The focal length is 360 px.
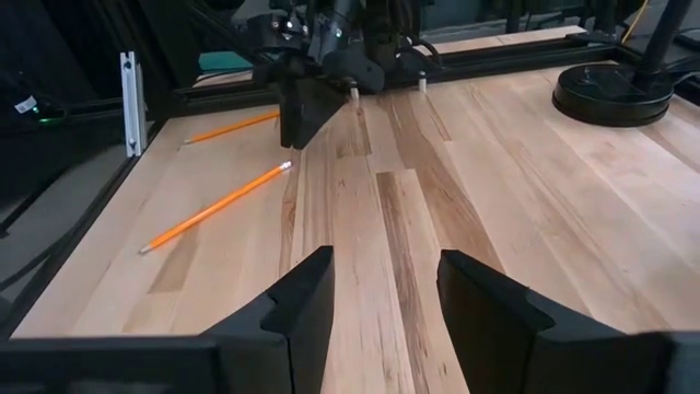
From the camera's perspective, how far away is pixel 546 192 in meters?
0.35

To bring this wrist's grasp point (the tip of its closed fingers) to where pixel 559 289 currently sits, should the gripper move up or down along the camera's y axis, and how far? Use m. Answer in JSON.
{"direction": "down", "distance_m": 0.051}

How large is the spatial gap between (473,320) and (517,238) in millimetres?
255

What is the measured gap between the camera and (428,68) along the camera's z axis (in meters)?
0.56

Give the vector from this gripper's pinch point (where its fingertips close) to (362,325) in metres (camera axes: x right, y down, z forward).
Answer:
(-0.006, 0.076, 0.152)

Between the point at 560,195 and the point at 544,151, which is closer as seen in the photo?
the point at 560,195

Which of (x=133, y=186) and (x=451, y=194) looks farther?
(x=133, y=186)

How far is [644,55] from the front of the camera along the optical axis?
1.401 feet

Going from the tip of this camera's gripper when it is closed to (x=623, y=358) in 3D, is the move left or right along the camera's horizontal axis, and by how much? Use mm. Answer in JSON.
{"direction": "right", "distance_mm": 21}

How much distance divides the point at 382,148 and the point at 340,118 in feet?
0.35

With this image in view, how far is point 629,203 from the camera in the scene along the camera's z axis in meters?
0.32

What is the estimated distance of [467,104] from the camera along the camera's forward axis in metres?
0.50

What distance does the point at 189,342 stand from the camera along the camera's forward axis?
0.03 m

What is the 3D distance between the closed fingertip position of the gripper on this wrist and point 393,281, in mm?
187

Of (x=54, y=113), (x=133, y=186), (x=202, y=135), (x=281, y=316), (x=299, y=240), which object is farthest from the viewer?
(x=54, y=113)

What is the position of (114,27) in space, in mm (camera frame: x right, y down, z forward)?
(-335, -234, 484)

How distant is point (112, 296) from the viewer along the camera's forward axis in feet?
1.01

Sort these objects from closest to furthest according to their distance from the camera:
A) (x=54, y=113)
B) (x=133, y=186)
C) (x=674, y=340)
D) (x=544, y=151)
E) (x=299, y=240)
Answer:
1. (x=674, y=340)
2. (x=299, y=240)
3. (x=544, y=151)
4. (x=133, y=186)
5. (x=54, y=113)

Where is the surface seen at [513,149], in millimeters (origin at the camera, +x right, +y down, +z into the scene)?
(182, -56, 409)

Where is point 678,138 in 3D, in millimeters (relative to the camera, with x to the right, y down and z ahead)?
(356, -65, 388)

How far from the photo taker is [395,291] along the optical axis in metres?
0.28

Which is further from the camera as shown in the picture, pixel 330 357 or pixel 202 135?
pixel 202 135

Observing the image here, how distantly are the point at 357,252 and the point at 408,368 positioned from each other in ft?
0.36

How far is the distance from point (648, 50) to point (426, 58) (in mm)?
282

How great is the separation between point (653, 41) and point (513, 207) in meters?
0.29

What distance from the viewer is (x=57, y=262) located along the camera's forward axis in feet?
1.15

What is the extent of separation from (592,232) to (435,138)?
0.673 ft
